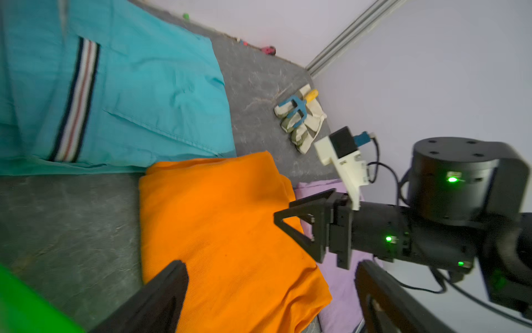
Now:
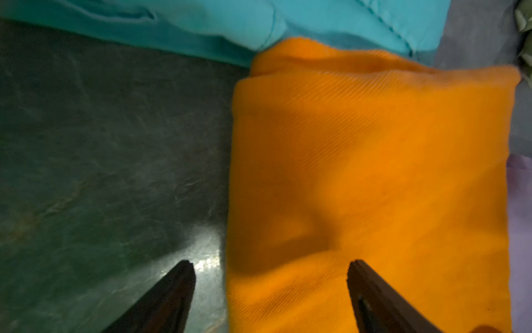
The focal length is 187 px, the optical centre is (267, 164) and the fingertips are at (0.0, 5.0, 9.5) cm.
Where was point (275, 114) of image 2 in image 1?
[155, 186]
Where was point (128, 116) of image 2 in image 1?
[86, 202]
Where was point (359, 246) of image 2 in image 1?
[207, 232]
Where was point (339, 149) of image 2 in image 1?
[185, 193]
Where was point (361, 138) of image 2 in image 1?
[192, 188]
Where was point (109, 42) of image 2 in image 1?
[80, 174]
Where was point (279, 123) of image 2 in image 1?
[159, 189]
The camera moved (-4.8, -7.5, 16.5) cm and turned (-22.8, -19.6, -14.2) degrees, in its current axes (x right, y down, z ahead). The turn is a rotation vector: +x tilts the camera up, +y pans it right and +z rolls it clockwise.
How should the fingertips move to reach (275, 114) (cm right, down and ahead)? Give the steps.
In image 1: (155, 186)
Lens distortion: small
Without the rotation = (155, 186) rotated by (22.8, 19.6, 14.2) degrees = (233, 93)
Shift in x = 233 - 275 = -42 px
Pixels from centre = 233 - 267 = -34 px
Depth = (focal length * move right - pixels from centre * move ahead) / shift = (187 * (-4.8) - (-34) * 16.5) / (-42) = (-897.6 - (-561)) / (-42) = -336.6 / (-42) = 8.0 cm
Right of the camera ~ 0.4 cm
Down from the camera ~ -2.0 cm
From the fingertips = (right, down, depth) - fingertips = (0.4, -2.0, 8.0) - (0.0, 5.0, 9.5) = (0.4, -7.0, -1.5) cm
Would closing now pinch that exact spot? no
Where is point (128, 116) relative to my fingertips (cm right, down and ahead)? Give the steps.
In image 1: (86, 202)
Lens distortion: small
Without the rotation = (86, 202) rotated by (22.8, 19.6, 14.2) degrees = (183, 96)
Shift in x = 183 - 128 = 55 px
Pixels from centre = 183 - 267 = -84 px
Depth = (focal length * move right - pixels from centre * move ahead) / shift = (187 * (-4.8) - (-84) * 16.5) / 55 = (-897.6 - (-1386)) / 55 = 488.4 / 55 = 8.9 cm
Right of the camera ~ -6.7 cm
Down from the camera ~ -2.1 cm
From the fingertips = (right, down, depth) - fingertips = (-6.7, -2.1, 8.9) - (0.0, 5.0, 9.5) = (-6.7, -7.1, -0.6) cm
Would closing now pinch that exact spot? no
